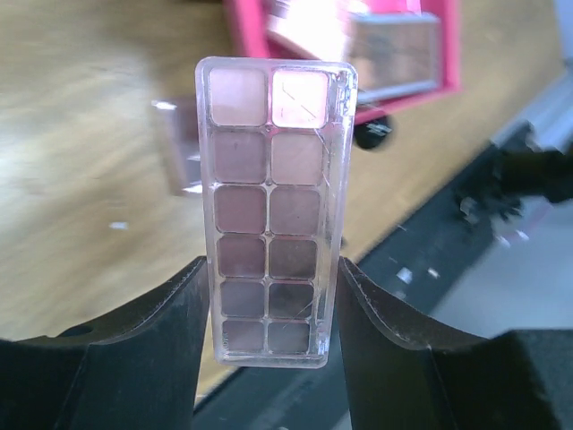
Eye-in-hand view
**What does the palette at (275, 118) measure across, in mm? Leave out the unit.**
51

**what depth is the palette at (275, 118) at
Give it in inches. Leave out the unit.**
4.6

